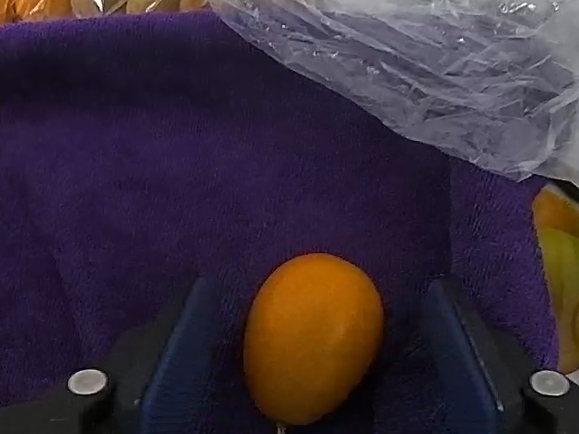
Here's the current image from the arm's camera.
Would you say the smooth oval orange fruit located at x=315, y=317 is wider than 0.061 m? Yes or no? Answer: No.
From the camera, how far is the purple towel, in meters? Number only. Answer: 0.16
